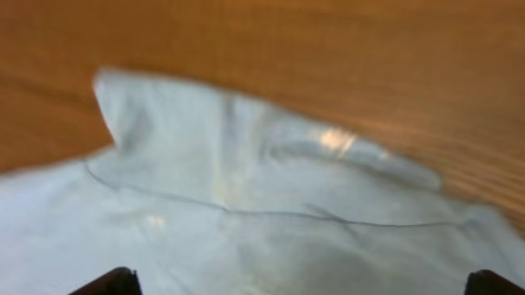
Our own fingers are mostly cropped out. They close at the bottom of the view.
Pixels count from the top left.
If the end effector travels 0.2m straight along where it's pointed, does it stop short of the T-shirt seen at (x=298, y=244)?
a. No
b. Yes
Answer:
a. No
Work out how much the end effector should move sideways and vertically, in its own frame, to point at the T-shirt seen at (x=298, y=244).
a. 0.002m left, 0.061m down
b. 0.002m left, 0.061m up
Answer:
a. 0.002m left, 0.061m down
